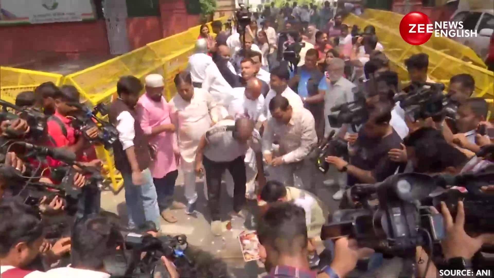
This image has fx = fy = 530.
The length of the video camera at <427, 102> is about 59 centimetres.
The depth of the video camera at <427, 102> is 491 centimetres.
